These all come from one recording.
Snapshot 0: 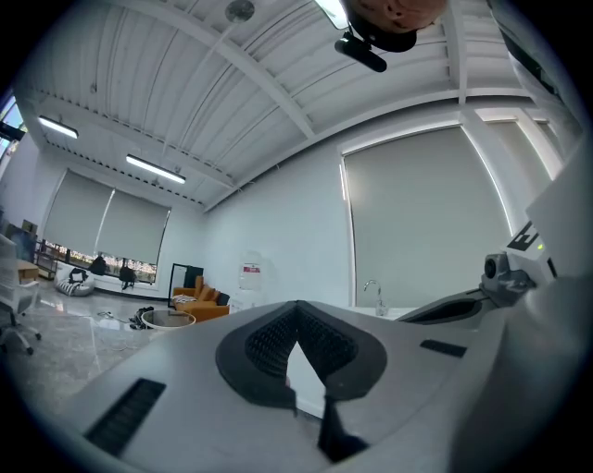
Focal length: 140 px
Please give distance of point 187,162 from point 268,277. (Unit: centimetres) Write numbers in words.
Two hundred thirty-eight centimetres.
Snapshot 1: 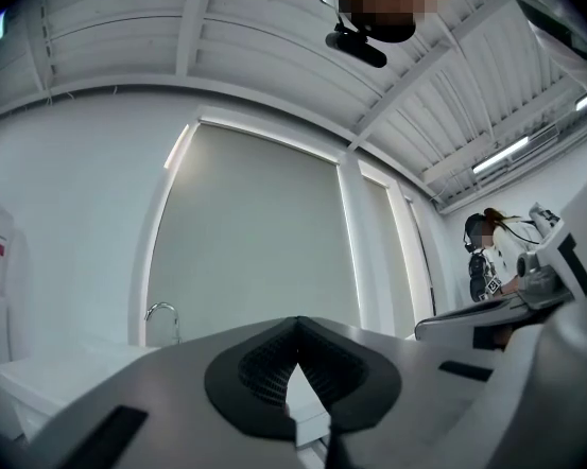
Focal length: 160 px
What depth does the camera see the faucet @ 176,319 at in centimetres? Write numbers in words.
Fifty-two centimetres.
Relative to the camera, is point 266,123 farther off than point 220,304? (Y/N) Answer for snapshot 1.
Y.
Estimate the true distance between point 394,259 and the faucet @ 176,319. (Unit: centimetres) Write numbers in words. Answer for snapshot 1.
Two hundred four centimetres.
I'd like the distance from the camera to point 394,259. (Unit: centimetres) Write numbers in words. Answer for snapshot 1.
One hundred sixty-nine centimetres.
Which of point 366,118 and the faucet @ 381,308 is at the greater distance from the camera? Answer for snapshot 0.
Point 366,118.
